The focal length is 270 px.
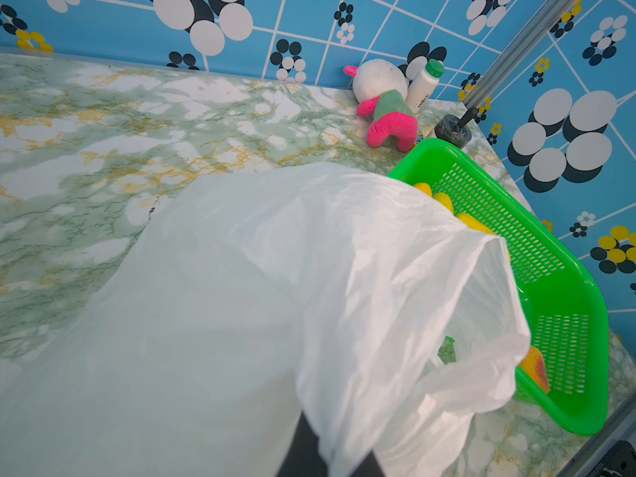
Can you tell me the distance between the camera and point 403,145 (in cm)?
52.5

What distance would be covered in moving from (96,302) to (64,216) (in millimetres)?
105

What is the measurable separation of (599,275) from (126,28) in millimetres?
1007

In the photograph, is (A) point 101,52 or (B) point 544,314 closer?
(A) point 101,52

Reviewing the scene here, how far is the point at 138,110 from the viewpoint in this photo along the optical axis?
38.7 cm

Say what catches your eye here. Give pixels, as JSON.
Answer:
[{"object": "orange-red fruit", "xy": [535, 368]}]

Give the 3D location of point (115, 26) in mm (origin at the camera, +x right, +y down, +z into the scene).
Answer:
(-307, -301, 397)

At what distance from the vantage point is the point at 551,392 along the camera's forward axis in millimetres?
359

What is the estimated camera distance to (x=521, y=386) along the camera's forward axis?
1.035ft

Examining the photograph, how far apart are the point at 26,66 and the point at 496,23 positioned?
0.86 metres

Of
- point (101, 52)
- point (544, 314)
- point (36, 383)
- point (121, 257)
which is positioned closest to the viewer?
point (36, 383)

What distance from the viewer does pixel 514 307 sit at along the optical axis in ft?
0.38

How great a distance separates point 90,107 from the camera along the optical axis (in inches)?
14.40

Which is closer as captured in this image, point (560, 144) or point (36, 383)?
point (36, 383)

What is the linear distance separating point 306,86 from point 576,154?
62.5 cm

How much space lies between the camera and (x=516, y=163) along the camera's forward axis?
26.97 inches

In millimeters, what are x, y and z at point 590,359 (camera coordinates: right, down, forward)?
(370, 153, 359)

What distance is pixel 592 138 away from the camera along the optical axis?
0.55m
